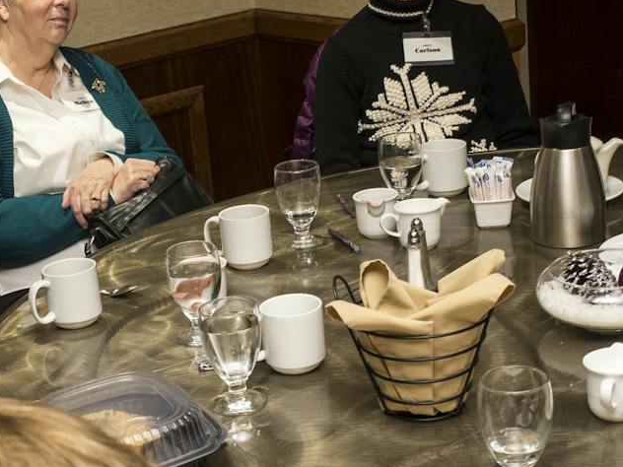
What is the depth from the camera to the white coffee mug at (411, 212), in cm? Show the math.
Edges: (379, 222), (441, 222)
Actual size across the view ≈ 12.2 cm
Size in pixels = 441 - 379 = 62 px
Focal length ≈ 1320 px
Depth = focal length * actual size / size in pixels = 1320 * 12.2 / 62 = 259.7 cm
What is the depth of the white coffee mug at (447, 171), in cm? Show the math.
Edges: (446, 138), (446, 197)
Actual size across the view ≈ 13.1 cm
Size in pixels = 197 - 138 = 59 px
Depth = focal length * actual size / size in pixels = 1320 * 13.1 / 59 = 293.1 cm
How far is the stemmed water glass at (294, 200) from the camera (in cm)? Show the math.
Edges: (299, 159), (299, 252)
Actual size across the view ≈ 19.1 cm
Size in pixels = 252 - 159 = 93 px
Depth = focal length * actual size / size in pixels = 1320 * 19.1 / 93 = 271.1 cm
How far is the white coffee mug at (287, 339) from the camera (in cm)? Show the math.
Edges: (291, 293), (291, 375)
Actual size across the view ≈ 13.1 cm
Size in pixels = 375 - 293 = 82 px
Depth = focal length * actual size / size in pixels = 1320 * 13.1 / 82 = 210.9 cm
